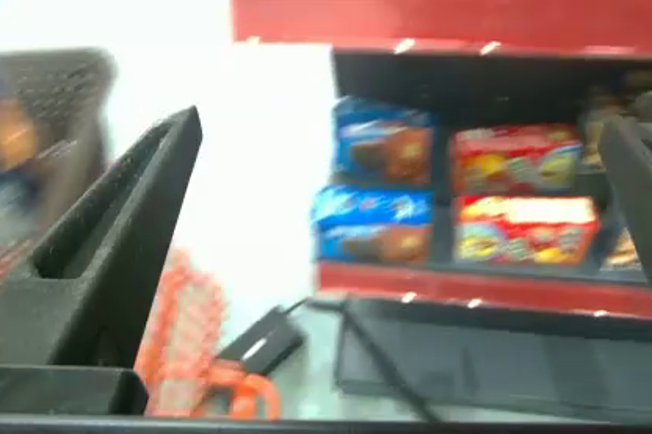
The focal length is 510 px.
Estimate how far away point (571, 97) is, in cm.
55.1
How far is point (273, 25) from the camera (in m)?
0.313
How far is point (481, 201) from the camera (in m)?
0.534
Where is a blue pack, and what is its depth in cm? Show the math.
Location: (370, 221)
Opposite edges: (311, 221), (430, 229)
Size in the image = √((430 − 311)² + (229 − 221)²) = 119 px
True size ≈ 12.4 cm
Distance = focal length × true size / size in the image = 510 × 12.4 / 119 = 53.1 cm
